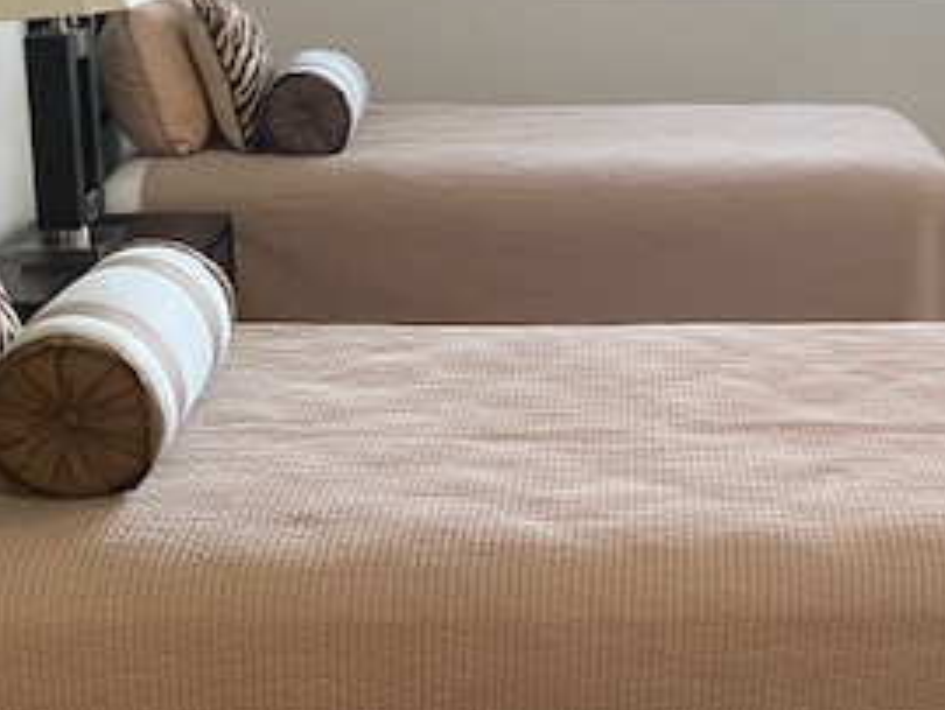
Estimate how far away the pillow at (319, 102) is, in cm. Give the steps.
Endpoints: (260, 105), (368, 105)
Actual span ≈ 22.8 cm
Apparent span = 368 - 260 = 108 px
Focal length ≈ 1690 px
Distance = focal length × actual span / apparent span = 1690 × 22.8 / 108 = 356.8 cm
